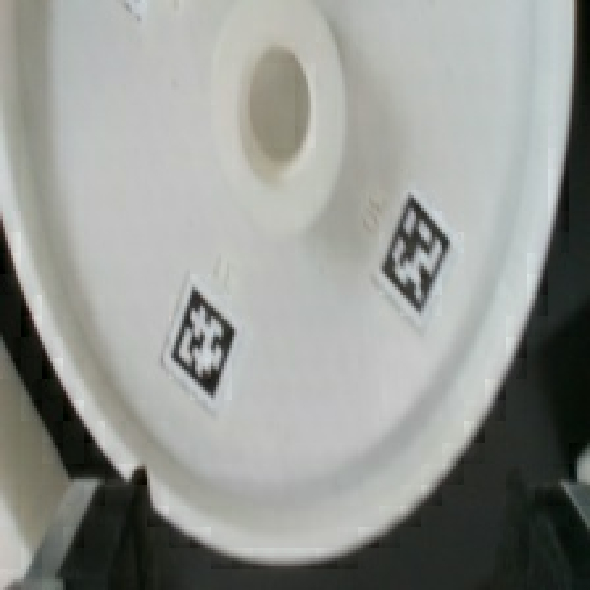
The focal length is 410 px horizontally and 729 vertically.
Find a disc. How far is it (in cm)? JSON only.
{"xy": [280, 262], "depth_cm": 16.3}
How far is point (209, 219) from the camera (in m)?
0.16
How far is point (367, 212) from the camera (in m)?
0.16
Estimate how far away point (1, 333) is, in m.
0.17
